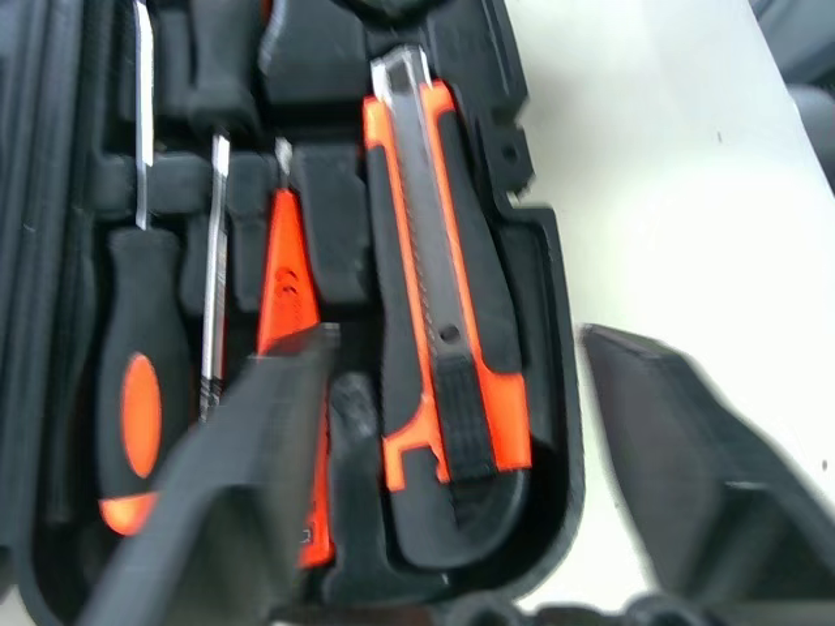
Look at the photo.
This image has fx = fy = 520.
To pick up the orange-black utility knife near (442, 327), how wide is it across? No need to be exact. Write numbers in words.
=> four centimetres
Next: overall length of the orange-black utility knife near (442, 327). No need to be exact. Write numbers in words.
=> fourteen centimetres
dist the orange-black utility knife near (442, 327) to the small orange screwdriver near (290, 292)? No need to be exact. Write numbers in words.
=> four centimetres
